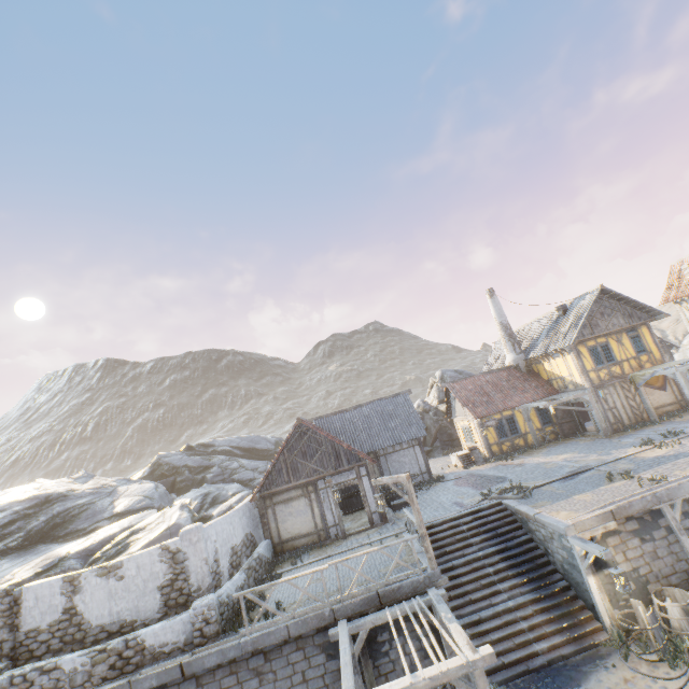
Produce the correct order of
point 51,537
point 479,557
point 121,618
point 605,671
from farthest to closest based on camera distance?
point 51,537 → point 479,557 → point 121,618 → point 605,671

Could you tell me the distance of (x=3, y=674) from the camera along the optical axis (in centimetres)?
1016

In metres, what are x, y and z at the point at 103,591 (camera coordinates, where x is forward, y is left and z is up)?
(11.40, 7.96, -8.17)

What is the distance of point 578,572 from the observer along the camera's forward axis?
1126cm

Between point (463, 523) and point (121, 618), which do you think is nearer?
point (121, 618)

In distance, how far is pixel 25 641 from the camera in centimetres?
1097

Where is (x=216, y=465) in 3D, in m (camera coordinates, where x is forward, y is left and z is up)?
(32.16, 11.91, -11.30)

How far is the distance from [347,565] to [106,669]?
7601mm

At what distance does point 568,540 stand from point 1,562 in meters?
25.3

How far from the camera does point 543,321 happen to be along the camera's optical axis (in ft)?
89.6

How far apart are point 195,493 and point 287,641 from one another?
749 inches

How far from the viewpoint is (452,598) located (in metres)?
12.3

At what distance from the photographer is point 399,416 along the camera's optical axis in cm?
2366

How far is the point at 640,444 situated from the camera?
693 inches

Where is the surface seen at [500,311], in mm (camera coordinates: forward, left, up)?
(27641, -12481, 2634)

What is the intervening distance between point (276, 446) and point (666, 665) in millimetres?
32885

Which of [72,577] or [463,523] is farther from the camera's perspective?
[463,523]

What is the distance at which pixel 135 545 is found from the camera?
629 inches

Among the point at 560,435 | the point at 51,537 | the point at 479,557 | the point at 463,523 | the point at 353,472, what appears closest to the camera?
the point at 479,557

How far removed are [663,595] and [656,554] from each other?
1124 millimetres

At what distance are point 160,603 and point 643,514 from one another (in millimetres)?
16520

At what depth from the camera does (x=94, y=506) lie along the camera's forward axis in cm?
2252

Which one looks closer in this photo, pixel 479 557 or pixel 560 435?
pixel 479 557
